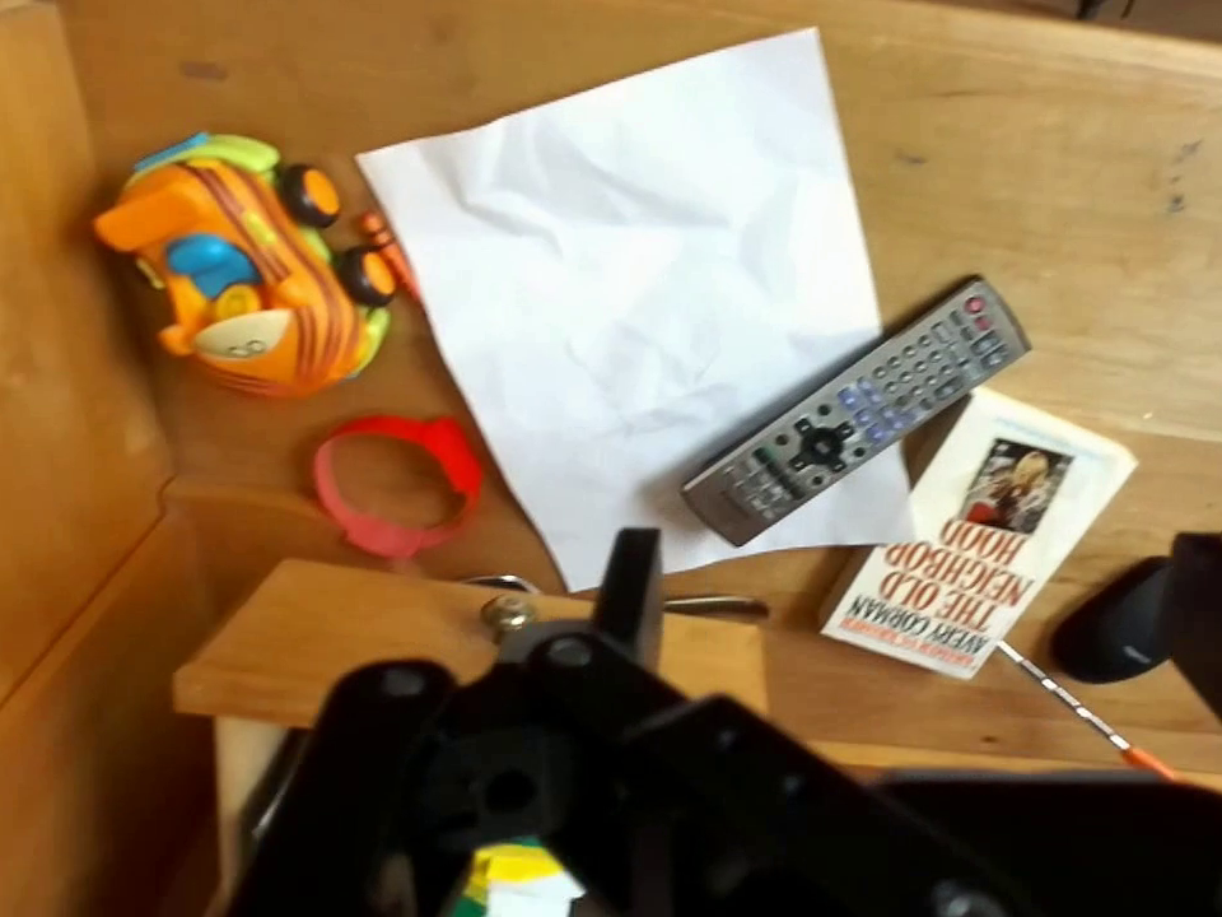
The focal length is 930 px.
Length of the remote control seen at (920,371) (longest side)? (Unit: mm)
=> 192 mm
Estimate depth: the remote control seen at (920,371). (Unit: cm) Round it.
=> 47 cm
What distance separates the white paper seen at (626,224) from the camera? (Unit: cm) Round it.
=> 44 cm
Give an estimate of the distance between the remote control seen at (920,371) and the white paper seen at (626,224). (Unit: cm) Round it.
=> 16 cm
